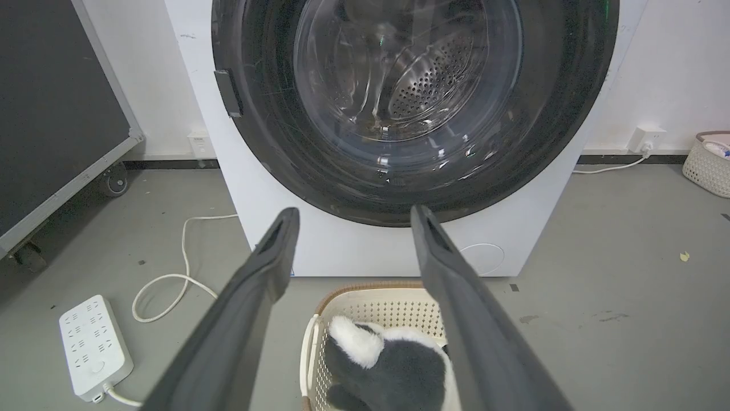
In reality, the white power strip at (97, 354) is 4 in wide.
